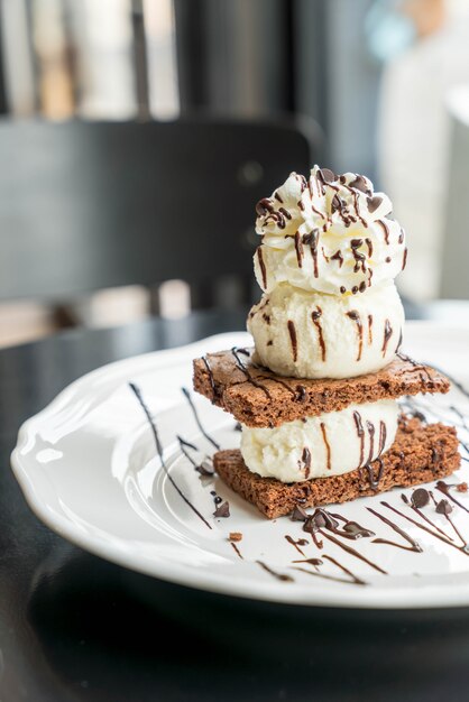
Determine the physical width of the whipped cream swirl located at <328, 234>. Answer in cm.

5.7 cm

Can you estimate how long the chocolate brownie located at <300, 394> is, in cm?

9.7 cm

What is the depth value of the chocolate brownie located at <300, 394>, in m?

0.505 m

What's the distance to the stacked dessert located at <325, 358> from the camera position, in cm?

51.2 cm

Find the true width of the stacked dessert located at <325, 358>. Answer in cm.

9.8 cm

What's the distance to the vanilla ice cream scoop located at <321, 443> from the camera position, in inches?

20.4 in

